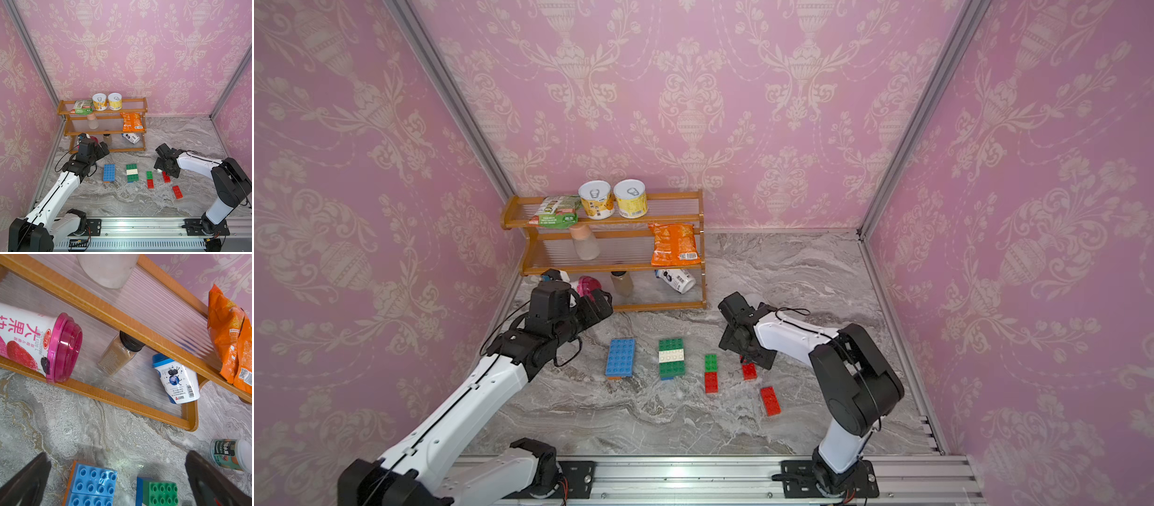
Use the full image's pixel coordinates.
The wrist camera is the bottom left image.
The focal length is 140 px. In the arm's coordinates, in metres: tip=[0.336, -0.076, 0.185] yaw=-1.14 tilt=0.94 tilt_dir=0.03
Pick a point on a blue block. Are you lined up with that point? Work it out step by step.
Blue block: pixel (92, 481)
Spot straight below the gripper: (69, 445)
Error right in the picture ≈ 0.031 m
Error up in the picture ≈ -0.043 m
Picture right, in the arm's axes = (cos(yaw), sin(yaw)) = (cos(-1.14), sin(-1.14)) = (0.418, -0.909)
Picture up, in the arm's axes = (-sin(yaw), cos(yaw)) = (0.909, 0.418)
Move = error right · picture right + error up · picture up = 0.031 · (0.418, -0.909) + (-0.043) · (0.909, 0.418) = (-0.026, -0.046) m
Goal = tip + move = (0.336, -0.076) + (-0.026, -0.046) = (0.310, -0.122) m
Distance to move = √((-0.026)² + (-0.046)²) = 0.053 m
Lined up (within 0.02 m)? 0.053 ≥ 0.02, so no
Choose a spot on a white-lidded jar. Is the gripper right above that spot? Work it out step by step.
White-lidded jar: pixel (232, 455)
Spot straight below the gripper: (69, 445)
Error right in the picture ≈ 0.371 m
Error up in the picture ≈ -0.028 m
Picture right, in the arm's axes = (cos(yaw), sin(yaw)) = (cos(-1.14), sin(-1.14)) = (0.418, -0.909)
Picture up, in the arm's axes = (-sin(yaw), cos(yaw)) = (0.909, 0.418)
Move = error right · picture right + error up · picture up = 0.371 · (0.418, -0.909) + (-0.028) · (0.909, 0.418) = (0.130, -0.349) m
Goal = tip + move = (0.336, -0.076) + (0.130, -0.349) = (0.466, -0.425) m
Distance to move = √(0.130² + (-0.349)²) = 0.372 m
Lined up (within 0.02 m)? 0.372 ≥ 0.02, so no
